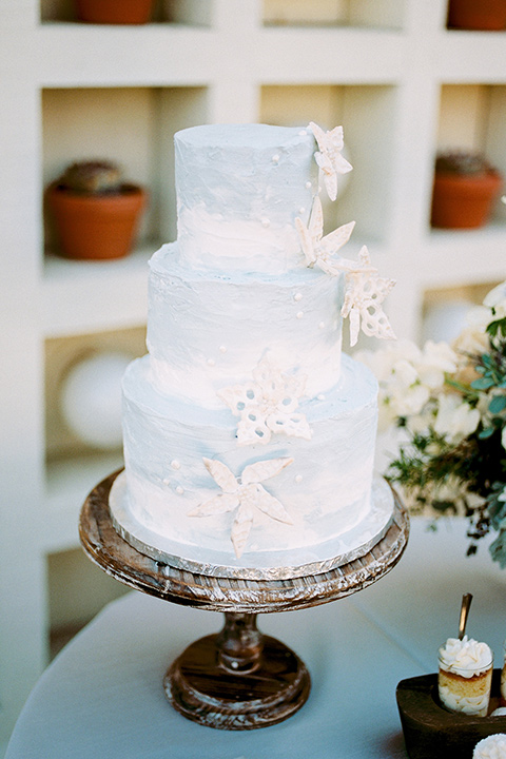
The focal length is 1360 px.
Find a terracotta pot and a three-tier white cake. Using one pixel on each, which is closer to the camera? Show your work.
Terracotta pot: pixel (96, 221), depth: about 159.1 cm
Three-tier white cake: pixel (253, 368), depth: about 107.9 cm
Compare the depths: 107.9 < 159.1
Answer: three-tier white cake
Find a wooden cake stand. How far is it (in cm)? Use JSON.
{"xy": [240, 649], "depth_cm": 121.2}
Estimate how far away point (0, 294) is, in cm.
150.6
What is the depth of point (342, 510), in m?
1.114
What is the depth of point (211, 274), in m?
1.078
